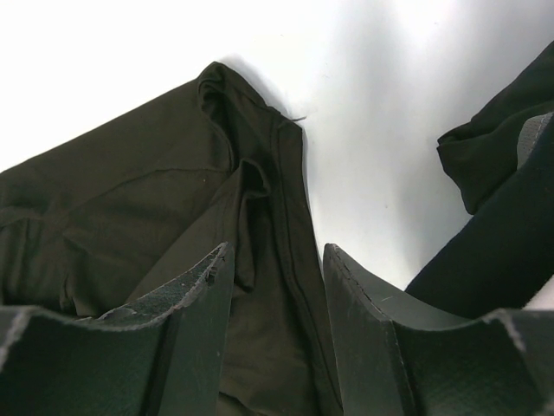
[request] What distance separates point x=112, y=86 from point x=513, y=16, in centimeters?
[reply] 28.0
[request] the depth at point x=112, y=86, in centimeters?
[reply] 28.0
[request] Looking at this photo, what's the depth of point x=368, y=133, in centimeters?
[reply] 20.5
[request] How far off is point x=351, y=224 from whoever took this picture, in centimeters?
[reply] 21.9
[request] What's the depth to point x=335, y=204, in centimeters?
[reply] 22.1
